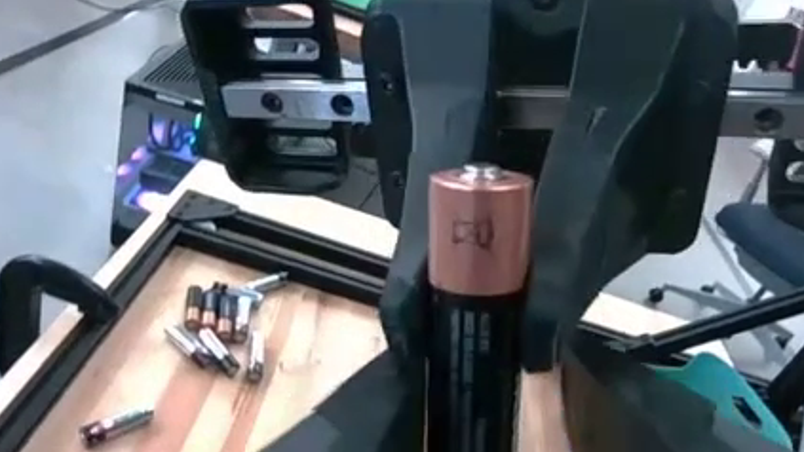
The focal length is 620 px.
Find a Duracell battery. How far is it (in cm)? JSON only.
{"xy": [478, 192], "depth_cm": 7.9}
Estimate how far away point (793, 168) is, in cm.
15.8
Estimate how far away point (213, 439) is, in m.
0.477
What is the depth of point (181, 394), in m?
0.500
